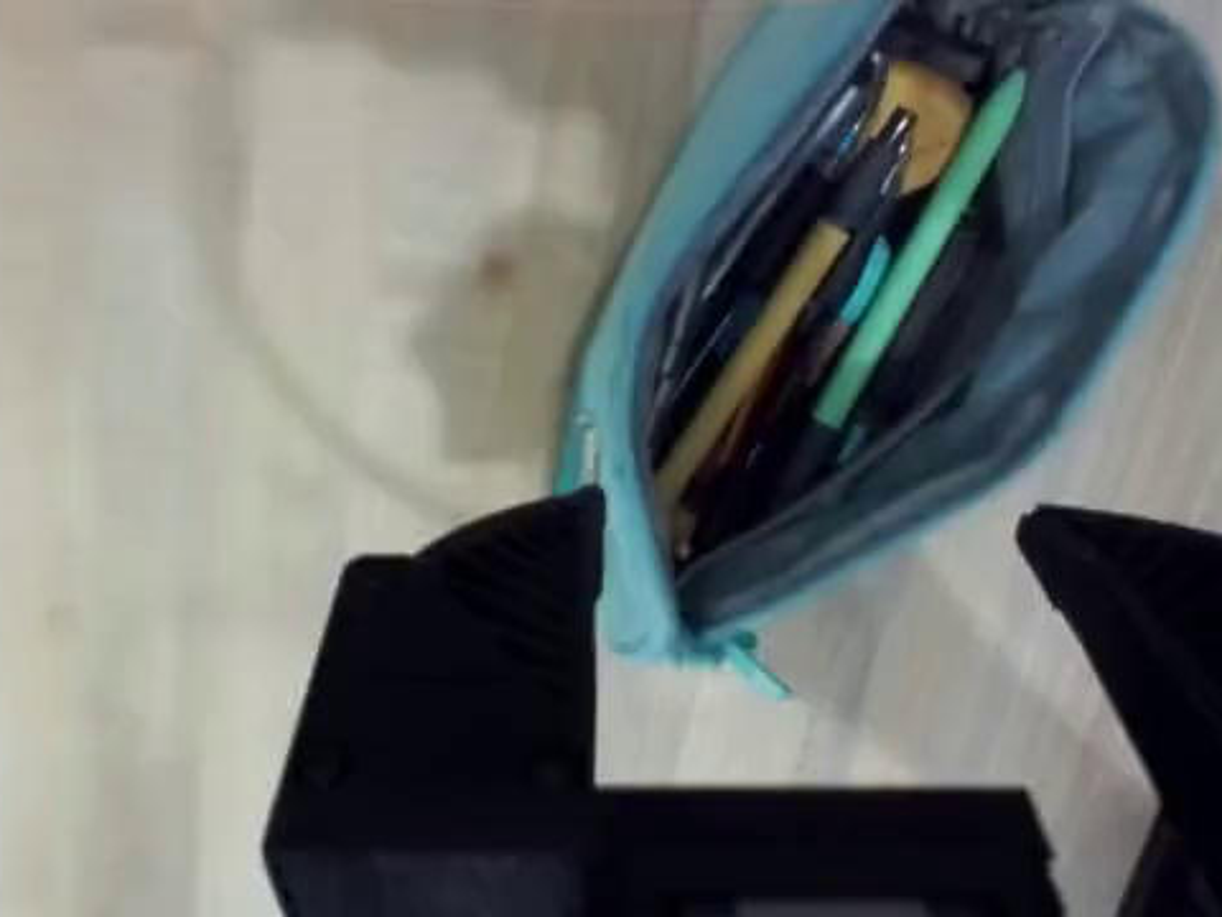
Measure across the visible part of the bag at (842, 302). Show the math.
True size ≈ 12.7 cm
Edges: (662, 187), (1047, 434)
Size in pixels = √((1047 − 662)² + (434 − 187)²) = 457 px
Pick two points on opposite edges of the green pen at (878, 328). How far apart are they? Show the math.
True size ≈ 13.9 cm
Edges: (786, 496), (1020, 72)
Size in pixels = √((1020 − 786)² + (496 − 72)²) = 484 px
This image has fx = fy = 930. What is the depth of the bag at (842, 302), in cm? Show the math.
Depth = focal length × true size / size in pixels = 930 × 12.7 / 457 = 25.8 cm
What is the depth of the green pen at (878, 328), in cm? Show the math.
Depth = focal length × true size / size in pixels = 930 × 13.9 / 484 = 26.7 cm
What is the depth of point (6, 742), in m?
0.361
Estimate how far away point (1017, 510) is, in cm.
33.9
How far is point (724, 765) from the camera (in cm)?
36.8
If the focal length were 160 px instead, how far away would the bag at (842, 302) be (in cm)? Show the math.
Depth = focal length × true size / size in pixels = 160 × 12.7 / 457 = 4.4 cm
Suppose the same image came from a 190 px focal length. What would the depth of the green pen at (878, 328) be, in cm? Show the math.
Depth = focal length × true size / size in pixels = 190 × 13.9 / 484 = 5.5 cm
